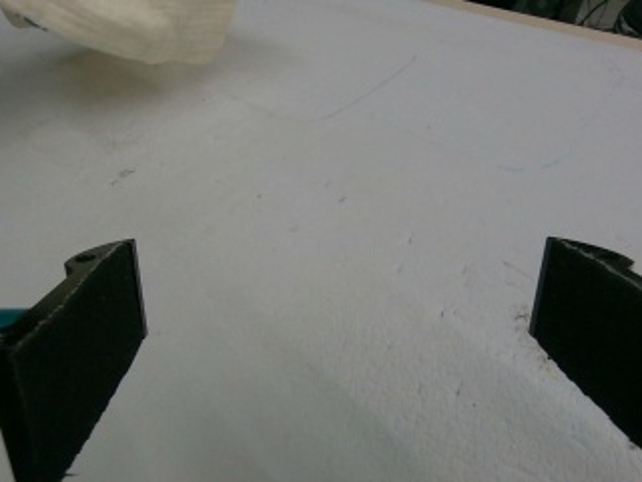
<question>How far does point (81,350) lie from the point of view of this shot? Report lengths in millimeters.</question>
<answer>Estimated at 71 mm.</answer>
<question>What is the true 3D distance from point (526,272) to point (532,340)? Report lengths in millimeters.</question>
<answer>Just about 36 mm.</answer>
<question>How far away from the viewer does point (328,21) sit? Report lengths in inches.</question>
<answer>That's 15.4 in.</answer>
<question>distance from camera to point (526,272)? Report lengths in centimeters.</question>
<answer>It's about 20.0 cm away.</answer>
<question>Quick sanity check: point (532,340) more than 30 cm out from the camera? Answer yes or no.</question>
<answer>No</answer>
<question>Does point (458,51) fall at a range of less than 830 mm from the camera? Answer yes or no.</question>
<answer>Yes</answer>
